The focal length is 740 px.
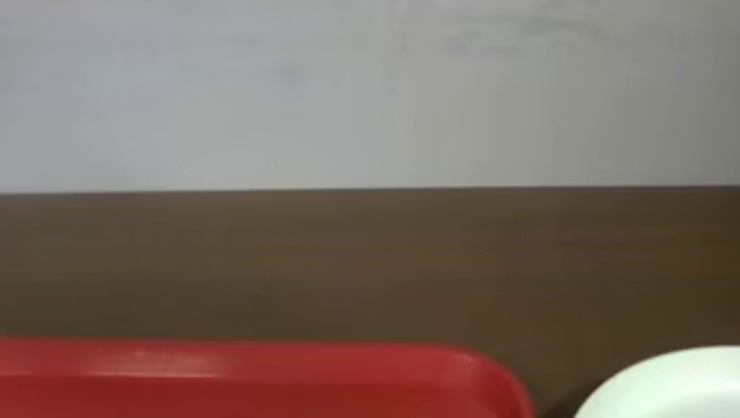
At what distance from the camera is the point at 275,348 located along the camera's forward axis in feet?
1.30

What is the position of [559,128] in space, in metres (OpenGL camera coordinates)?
(0.155, 0.065, -0.607)

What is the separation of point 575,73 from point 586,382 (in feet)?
0.94

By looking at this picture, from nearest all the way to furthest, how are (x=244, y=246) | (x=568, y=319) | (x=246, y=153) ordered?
(x=568, y=319) → (x=244, y=246) → (x=246, y=153)

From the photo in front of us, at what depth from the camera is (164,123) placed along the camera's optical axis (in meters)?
0.62

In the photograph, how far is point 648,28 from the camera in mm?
571

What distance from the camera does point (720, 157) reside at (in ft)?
2.01

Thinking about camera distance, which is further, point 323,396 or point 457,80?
point 457,80

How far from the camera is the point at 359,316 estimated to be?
0.45 metres

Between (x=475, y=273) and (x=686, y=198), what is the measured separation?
0.712 ft

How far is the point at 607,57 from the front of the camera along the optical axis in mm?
581

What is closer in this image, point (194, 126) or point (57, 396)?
point (57, 396)

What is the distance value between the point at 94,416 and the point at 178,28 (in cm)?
32.5

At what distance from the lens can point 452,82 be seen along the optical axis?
1.949 feet

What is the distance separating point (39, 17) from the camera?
585 millimetres

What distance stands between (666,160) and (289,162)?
0.32m

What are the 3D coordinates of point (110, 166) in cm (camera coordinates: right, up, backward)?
(-22.0, 3.4, -63.5)

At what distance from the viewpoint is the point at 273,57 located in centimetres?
59.1

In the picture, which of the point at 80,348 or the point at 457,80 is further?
the point at 457,80

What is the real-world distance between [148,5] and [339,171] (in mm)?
195

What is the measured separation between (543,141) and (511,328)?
0.23 m

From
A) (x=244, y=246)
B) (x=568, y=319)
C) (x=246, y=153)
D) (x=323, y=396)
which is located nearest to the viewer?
(x=323, y=396)

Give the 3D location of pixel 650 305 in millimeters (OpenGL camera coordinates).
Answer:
(176, -61, -452)
